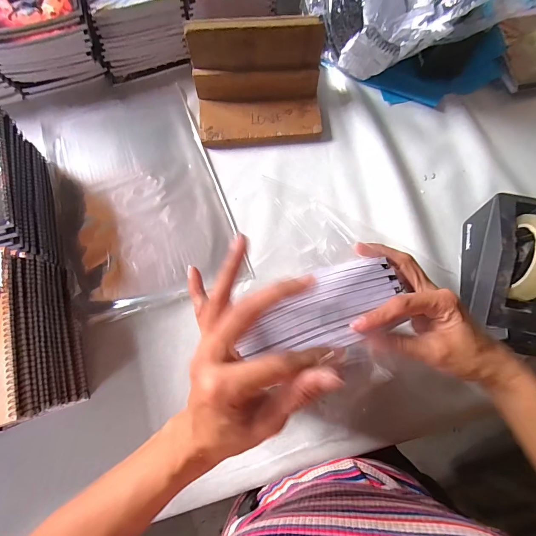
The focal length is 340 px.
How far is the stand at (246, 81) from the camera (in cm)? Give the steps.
Opposite edges: (184, 38), (325, 38)
Actual size ≈ 22.6 cm
Size in pixels = 325 - 184 = 141 px
Depth = focal length × actual size / size in pixels = 340 × 22.6 / 141 = 54.5 cm
